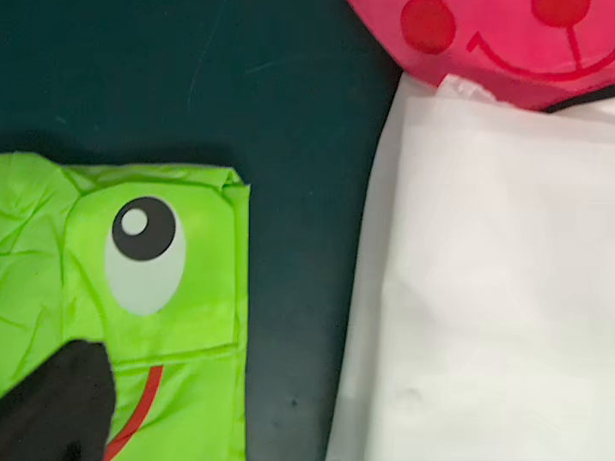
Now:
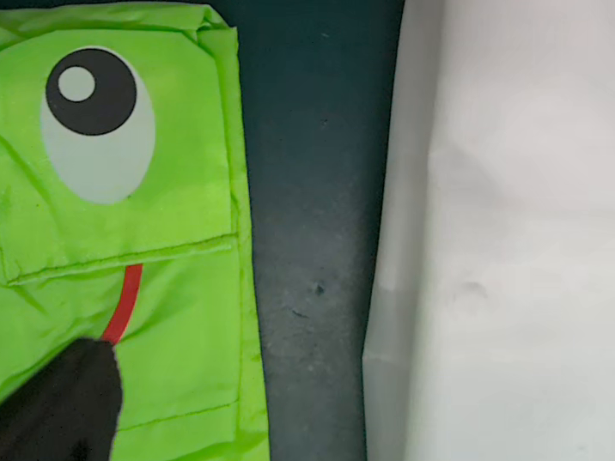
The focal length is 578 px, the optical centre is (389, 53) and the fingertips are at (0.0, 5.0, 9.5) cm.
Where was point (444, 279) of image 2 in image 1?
[390, 383]
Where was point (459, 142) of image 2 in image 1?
[404, 276]
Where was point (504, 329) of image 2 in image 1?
[435, 429]
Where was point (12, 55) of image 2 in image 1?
[93, 199]
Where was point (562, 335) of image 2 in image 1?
[479, 436]
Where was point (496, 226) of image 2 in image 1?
[431, 343]
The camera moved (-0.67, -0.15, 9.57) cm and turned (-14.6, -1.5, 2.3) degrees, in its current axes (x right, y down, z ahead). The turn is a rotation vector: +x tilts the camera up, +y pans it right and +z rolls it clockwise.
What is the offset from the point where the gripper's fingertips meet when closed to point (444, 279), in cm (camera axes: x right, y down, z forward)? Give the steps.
In image 1: (390, 383)
Lens distortion: small, but non-square pixels can throw off triangulation
Depth by eye ≈ 19.7 cm
Right of the camera ≈ 1.9 cm
Down from the camera ≈ 7.2 cm
Offset = (right, down, depth) − fingertips = (1.9, 7.2, 19.7) − (0.0, 5.0, 9.5) = (1.9, 2.2, 10.2) cm
Is that point where the fingertips would close? no
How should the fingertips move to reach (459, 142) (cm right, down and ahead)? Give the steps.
In image 1: (404, 276)
Lens distortion: small
With the camera's turn undone = (404, 276) rotated by (14.6, 1.5, -2.3) degrees = (423, 118)
Parallax in x = 423 − 459 = -36 px
Pixels from centre = 423 − 389 = 34 px
Depth = (focal length × move right − pixels from centre × move ahead) ÷ parallax = (578 × (-0.67) − 34 × 9.57) ÷ (-36) = (-387.26 − 325.38) ÷ (-36) = -712.64 ÷ (-36) = 19.8 cm
Right of the camera ≈ 2.4 cm
Down from the camera ≈ 2.8 cm
Offset = (right, down, depth) − fingertips = (2.4, 2.8, 19.8) − (0.0, 5.0, 9.5) = (2.4, -2.2, 10.3) cm
Is that point where the fingertips would close? no
